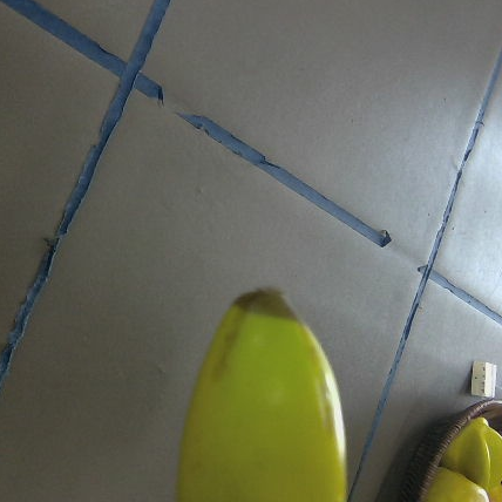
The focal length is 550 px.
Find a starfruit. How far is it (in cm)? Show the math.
Location: (475, 454)
Edges: (467, 478), (492, 429)
Apparent size = sqrt((492 - 467)^2 + (478 - 429)^2) = 55 px
Actual size ≈ 5.9 cm
Depth = focal length * actual size / apparent size = 550 * 5.9 / 55 = 59.0 cm
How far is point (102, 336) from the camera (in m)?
0.34
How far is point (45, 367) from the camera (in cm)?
32.1
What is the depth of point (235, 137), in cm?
38.5
